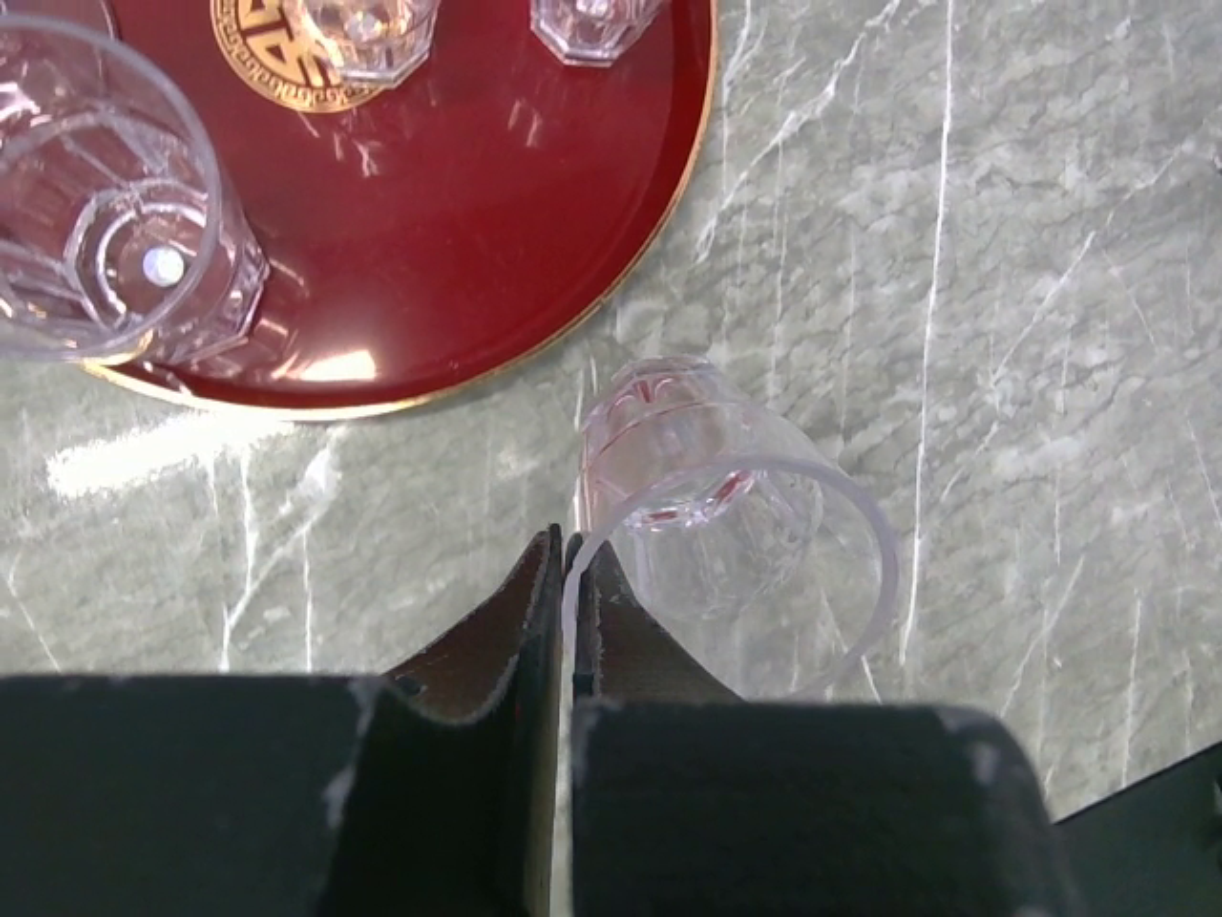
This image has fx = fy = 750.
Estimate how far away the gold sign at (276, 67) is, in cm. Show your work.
Real size ≈ 2.7 cm
Edges: (256, 90), (305, 36)
Apparent size = √((305 - 256)² + (90 - 36)²) = 73 px
Distance from the camera = focal length · real size / apparent size = 750 · 2.7 / 73 = 27.7 cm
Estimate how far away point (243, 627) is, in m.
0.28
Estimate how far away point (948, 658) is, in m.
0.34
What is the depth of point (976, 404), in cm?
34.3
